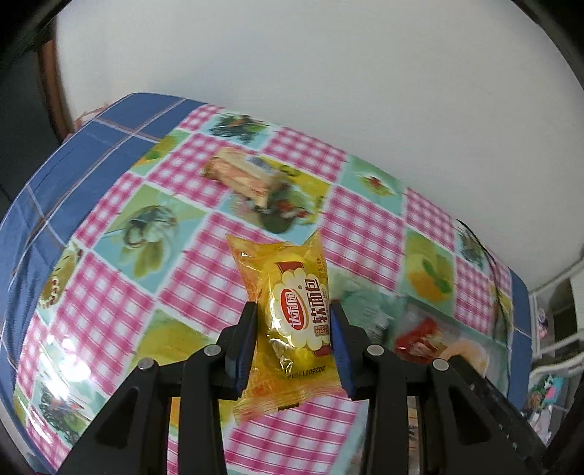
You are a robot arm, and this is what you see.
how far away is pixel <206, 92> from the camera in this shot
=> approx. 35.1 centimetres
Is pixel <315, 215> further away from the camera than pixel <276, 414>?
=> yes
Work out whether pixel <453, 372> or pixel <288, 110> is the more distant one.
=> pixel <288, 110>
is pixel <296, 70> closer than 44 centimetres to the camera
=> yes
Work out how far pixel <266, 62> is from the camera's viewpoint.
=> approx. 28.1 centimetres
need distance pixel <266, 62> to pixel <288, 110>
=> approx. 10.2 centimetres
